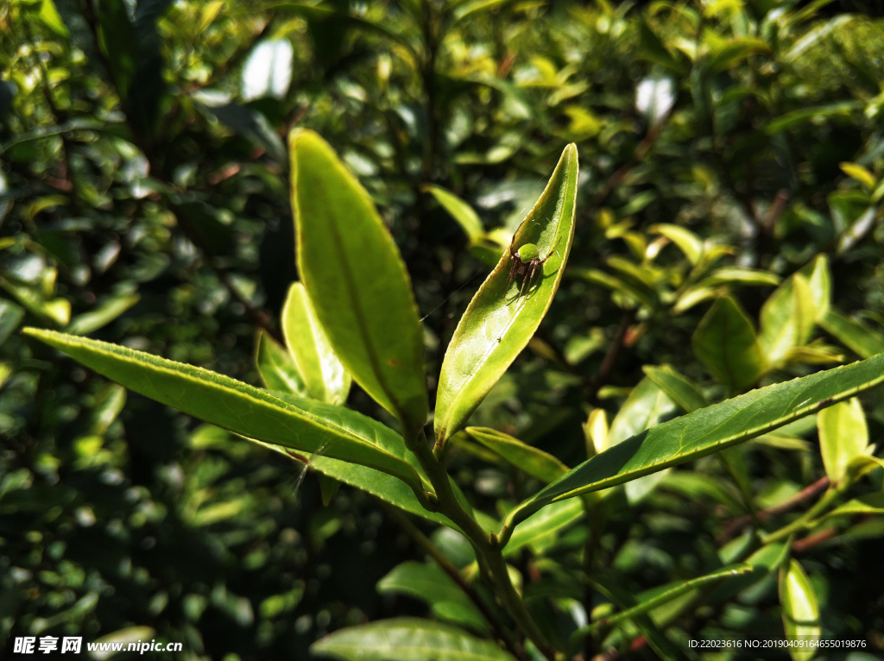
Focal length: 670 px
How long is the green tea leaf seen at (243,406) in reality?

4 centimetres.

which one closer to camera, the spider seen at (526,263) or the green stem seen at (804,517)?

The spider.

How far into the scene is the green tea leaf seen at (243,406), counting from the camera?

7 centimetres.

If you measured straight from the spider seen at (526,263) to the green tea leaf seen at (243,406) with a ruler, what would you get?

4 centimetres.

